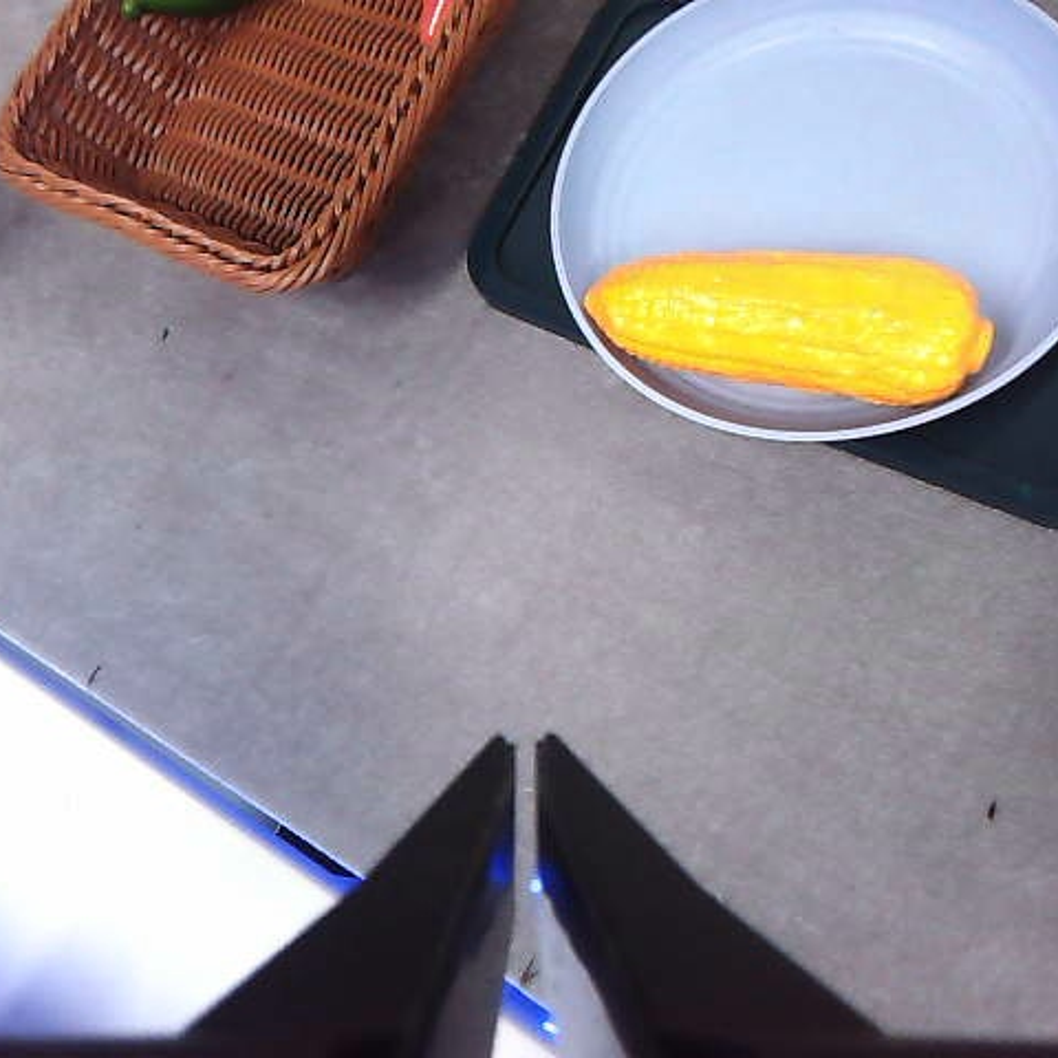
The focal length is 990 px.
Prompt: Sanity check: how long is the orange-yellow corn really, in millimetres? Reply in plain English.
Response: Measured along its longest side, the orange-yellow corn is about 140 millimeters.

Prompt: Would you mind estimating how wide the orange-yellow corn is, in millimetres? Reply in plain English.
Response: To grasp the orange-yellow corn, the gripper must open about 45 millimeters.

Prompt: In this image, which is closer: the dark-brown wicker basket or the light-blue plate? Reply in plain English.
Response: Between the dark-brown wicker basket and the light-blue plate, the one that comes first in depth is the light-blue plate.

